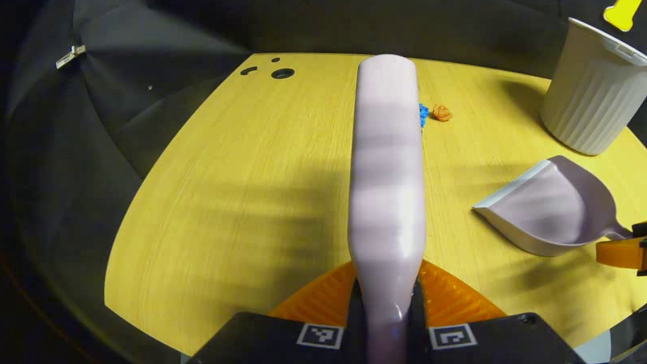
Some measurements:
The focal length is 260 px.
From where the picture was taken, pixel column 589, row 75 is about 198 mm away.
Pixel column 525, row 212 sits 251 mm from the camera.
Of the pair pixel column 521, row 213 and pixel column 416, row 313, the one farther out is pixel column 521, row 213.
